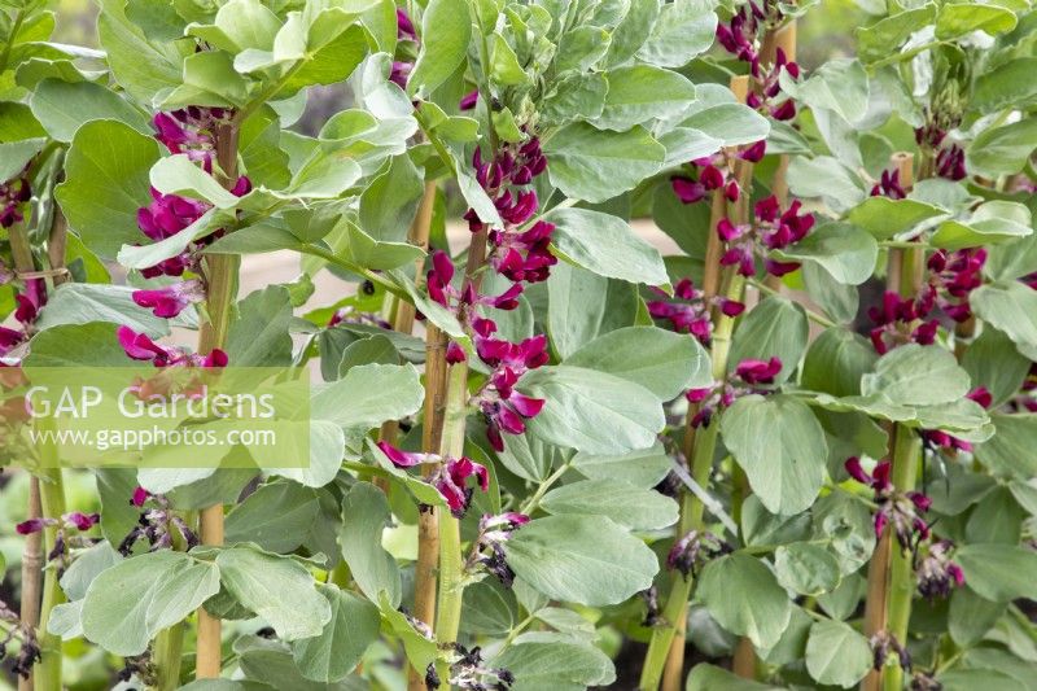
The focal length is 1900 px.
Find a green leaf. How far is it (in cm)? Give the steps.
Pixel: (648, 359)
Opposite edges: (569, 355), (710, 370)
Size in the image = sqrt((710 - 569)**2 + (370 - 355)**2) = 142 px
Physical size ~ 7.3 cm
Depth = focal length * physical size / size in the image = 1900 * 7.3 / 142 = 97.7 cm
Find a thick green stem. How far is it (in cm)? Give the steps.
Pixel: (446, 519)
Opposite edges: (446, 677), (459, 363)
Size in the image = sqrt((459 - 446)**2 + (677 - 363)**2) = 314 px
Physical size ~ 15.5 cm
Depth = focal length * physical size / size in the image = 1900 * 15.5 / 314 = 93.8 cm
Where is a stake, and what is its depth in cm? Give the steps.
Pixel: (210, 341)
Opposite edges: (206, 676), (226, 123)
Size in the image = sqrt((226 - 206)**2 + (676 - 123)**2) = 553 px
Physical size ~ 25.5 cm
Depth = focal length * physical size / size in the image = 1900 * 25.5 / 553 = 87.6 cm
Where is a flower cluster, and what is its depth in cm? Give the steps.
Pixel: (517, 270)
Opposite edges: (494, 446), (507, 145)
Size in the image = sqrt((507 - 494)**2 + (446 - 145)**2) = 301 px
Physical size ~ 14.2 cm
Depth = focal length * physical size / size in the image = 1900 * 14.2 / 301 = 89.6 cm
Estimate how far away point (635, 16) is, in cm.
88.6
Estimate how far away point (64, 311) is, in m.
0.95
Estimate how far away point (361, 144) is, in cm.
80.3
